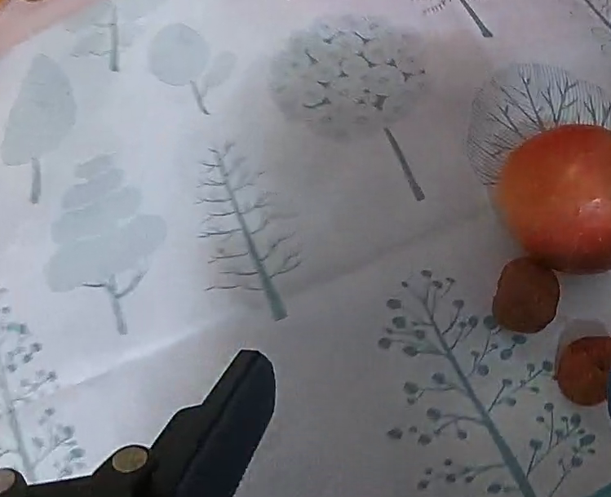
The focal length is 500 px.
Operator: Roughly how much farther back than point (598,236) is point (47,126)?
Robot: About 11.2 centimetres.
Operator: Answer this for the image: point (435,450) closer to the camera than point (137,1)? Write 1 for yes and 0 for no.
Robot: 1
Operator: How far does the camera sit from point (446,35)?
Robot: About 26.1 centimetres.
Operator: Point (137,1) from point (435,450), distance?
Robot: About 32.2 centimetres.
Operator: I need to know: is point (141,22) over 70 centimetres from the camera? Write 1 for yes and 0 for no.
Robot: 0
